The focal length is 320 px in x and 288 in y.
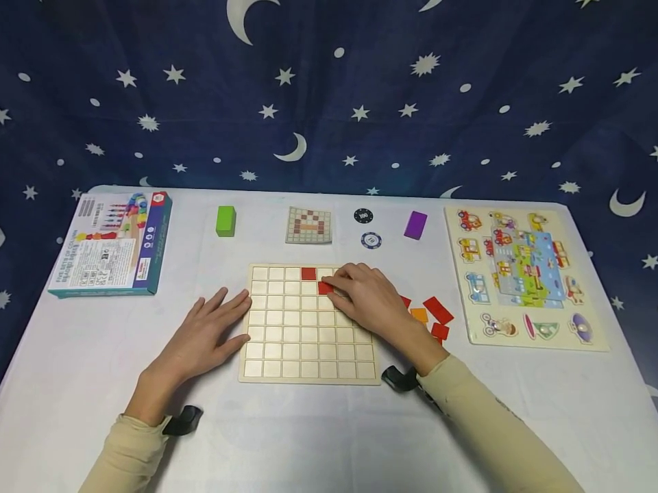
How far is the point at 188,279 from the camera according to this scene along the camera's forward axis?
0.555 m

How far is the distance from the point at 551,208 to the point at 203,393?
76.3cm

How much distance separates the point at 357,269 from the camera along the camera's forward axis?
53.4cm

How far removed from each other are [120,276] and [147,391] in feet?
0.759

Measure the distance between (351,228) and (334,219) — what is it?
0.130 ft

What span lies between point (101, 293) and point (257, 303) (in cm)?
26.9

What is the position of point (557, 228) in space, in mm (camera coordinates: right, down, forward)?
(443, -38, 685)

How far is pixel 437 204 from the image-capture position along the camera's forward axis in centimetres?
69.1

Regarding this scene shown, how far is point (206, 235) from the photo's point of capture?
598 millimetres

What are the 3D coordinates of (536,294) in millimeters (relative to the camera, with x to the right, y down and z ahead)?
(363, 94, 612)

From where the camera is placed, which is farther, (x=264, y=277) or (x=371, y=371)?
(x=264, y=277)

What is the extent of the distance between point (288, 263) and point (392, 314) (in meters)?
0.219

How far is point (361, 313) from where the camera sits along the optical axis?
489mm

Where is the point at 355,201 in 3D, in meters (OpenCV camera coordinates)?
(0.055, -0.106, 0.690)

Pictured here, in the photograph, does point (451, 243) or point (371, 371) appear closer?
point (371, 371)

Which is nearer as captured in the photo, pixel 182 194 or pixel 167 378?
pixel 167 378

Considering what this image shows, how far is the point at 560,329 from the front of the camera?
586 mm

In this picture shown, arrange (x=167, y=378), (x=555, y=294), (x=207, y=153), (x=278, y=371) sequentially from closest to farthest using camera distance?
(x=167, y=378) < (x=278, y=371) < (x=207, y=153) < (x=555, y=294)

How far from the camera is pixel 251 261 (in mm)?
585

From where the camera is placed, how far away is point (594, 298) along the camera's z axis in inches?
24.58

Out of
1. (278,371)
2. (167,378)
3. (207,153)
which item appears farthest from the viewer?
(207,153)

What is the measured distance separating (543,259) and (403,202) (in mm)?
278

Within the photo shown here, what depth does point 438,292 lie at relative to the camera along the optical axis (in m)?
0.593
